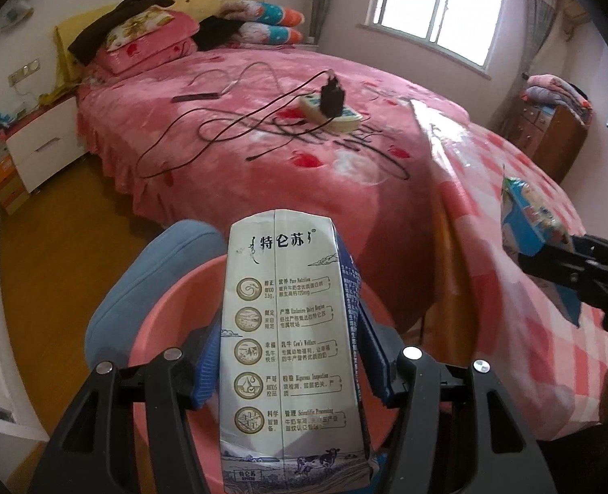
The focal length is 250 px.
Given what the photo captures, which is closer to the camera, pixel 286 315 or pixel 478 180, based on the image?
pixel 286 315

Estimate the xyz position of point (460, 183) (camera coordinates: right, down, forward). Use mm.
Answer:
(165, -66, 217)

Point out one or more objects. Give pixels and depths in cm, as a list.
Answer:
- tall white milk carton [290,342]: 9.0 cm
- pink basin [166,302]: 17.5 cm

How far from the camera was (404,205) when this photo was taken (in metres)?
0.343

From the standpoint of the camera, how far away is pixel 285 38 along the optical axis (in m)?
1.519

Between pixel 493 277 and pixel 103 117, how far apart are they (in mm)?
1098

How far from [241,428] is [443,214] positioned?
0.716ft

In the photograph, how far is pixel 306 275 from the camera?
4.19 inches

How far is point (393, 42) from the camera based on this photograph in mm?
1845

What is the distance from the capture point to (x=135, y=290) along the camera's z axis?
21.3 centimetres

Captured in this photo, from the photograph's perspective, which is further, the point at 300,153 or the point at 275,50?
the point at 275,50

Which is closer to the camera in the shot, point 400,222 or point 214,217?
point 400,222

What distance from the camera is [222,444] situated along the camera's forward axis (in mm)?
65

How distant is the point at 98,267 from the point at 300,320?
3.133 ft

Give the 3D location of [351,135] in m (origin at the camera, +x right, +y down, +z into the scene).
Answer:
(0.104, -0.240, 0.495)

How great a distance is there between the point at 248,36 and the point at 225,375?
2048mm

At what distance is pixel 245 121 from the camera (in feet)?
1.507

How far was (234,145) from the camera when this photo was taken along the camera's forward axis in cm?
39.1
